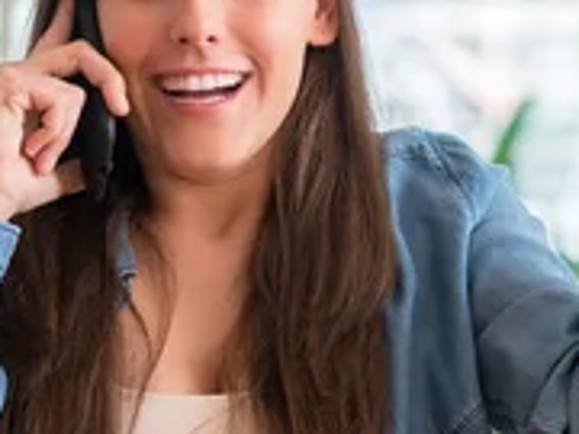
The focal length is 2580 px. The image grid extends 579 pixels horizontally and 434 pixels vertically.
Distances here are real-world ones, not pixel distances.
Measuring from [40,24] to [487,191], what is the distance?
0.35m

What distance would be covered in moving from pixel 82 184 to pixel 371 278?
0.23m

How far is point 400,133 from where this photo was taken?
2.00 meters

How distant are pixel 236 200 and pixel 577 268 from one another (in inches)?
48.7

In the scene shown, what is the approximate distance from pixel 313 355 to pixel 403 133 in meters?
0.27

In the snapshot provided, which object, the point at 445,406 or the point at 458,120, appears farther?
the point at 458,120

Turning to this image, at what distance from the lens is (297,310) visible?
1.81 m

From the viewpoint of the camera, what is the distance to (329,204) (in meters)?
1.85

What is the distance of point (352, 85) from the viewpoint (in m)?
1.91

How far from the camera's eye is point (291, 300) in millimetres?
1818

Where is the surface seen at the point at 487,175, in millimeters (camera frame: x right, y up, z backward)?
(149, 32, -1949)

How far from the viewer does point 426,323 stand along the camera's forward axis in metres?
1.86

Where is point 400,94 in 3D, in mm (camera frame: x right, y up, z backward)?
(132, 145, -3066)

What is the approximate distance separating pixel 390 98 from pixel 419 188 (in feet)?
3.64

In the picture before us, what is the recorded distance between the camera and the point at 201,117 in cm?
180

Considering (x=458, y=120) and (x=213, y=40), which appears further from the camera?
(x=458, y=120)

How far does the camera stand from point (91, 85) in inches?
73.8

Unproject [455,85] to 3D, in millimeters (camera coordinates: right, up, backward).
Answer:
(197, 157, -3074)

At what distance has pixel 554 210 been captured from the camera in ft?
10.0

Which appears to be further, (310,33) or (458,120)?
(458,120)

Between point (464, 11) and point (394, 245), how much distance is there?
4.10ft
